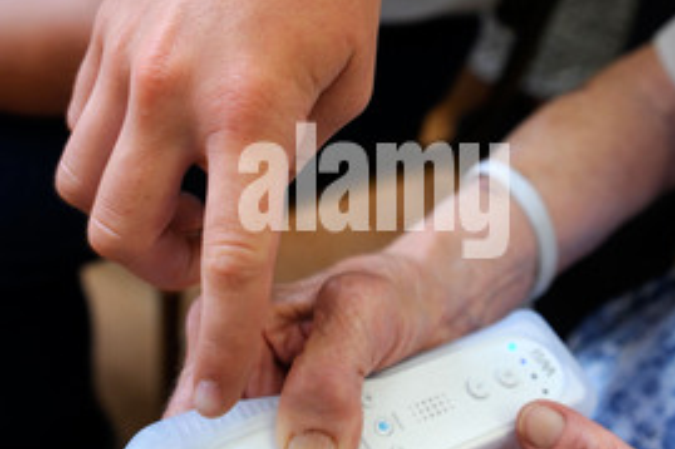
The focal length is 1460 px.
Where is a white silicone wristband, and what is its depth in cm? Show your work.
Pixel: (533, 216)
Edge pixels: (500, 161), (553, 279)
Apparent size = √((553 − 500)² + (279 − 161)²) = 129 px
Physical size ≈ 5.0 cm
Depth = focal length × physical size / apparent size = 1460 × 5.0 / 129 = 56.6 cm
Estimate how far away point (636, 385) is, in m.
0.558
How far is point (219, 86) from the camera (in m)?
0.392
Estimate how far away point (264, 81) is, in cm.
39.4
